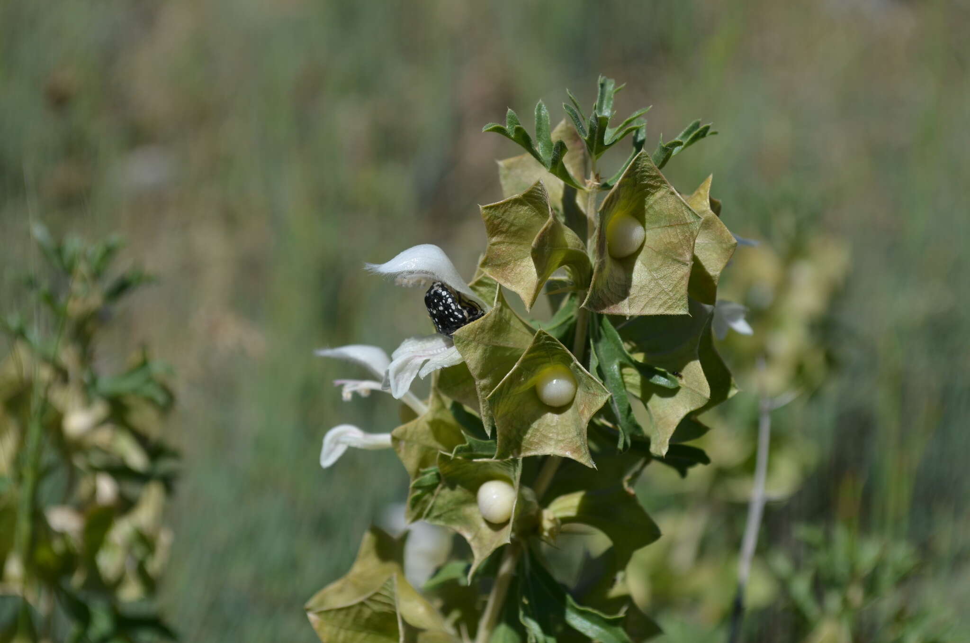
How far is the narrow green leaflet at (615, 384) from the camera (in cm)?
64.9
